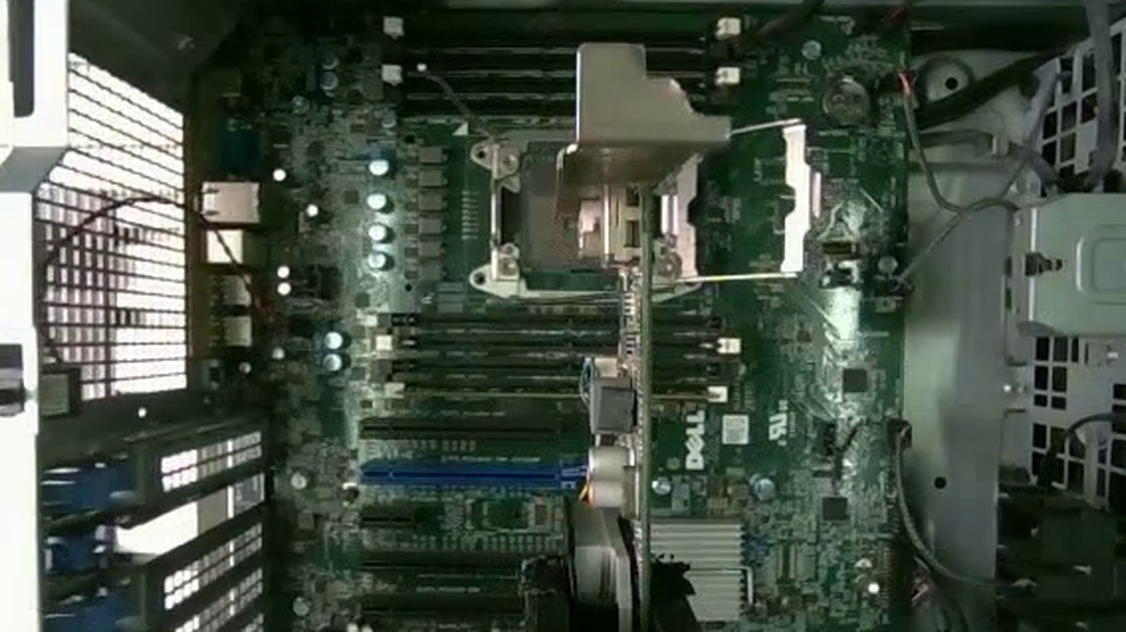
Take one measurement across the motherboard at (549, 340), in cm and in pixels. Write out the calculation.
Actual size ~ 30.2 cm
Endpoints: (218, 343), (900, 338)
Size in pixels = sqrt((900 - 218)**2 + (343 - 338)**2) = 682 px
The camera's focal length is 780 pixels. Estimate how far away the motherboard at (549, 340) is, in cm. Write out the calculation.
Depth = focal length * actual size / size in pixels = 780 * 30.2 / 682 = 34.5 cm
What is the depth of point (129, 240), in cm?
27.7
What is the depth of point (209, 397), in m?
0.33
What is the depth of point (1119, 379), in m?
0.30
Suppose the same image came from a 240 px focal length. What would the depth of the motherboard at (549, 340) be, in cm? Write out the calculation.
Depth = focal length * actual size / size in pixels = 240 * 30.2 / 682 = 10.6 cm
